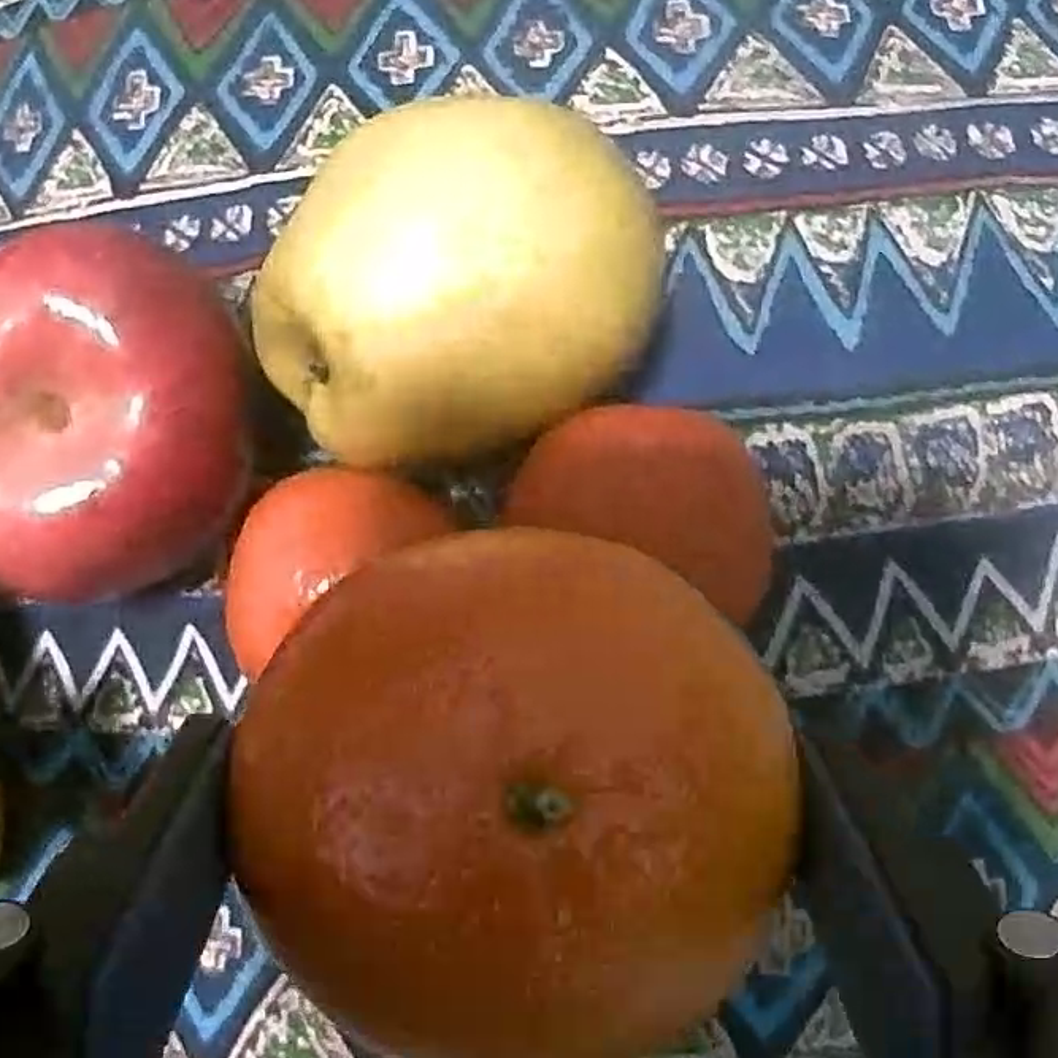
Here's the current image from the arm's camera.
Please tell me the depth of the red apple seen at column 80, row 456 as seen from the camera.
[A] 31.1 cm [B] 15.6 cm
[B] 15.6 cm
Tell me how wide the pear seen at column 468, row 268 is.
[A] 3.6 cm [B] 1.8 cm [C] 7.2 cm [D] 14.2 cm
[C] 7.2 cm
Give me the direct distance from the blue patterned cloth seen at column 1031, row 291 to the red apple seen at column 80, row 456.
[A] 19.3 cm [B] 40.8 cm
[A] 19.3 cm
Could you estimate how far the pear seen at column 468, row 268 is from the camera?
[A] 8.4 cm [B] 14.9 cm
[B] 14.9 cm
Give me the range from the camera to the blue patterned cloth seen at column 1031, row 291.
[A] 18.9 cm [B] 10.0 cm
[A] 18.9 cm
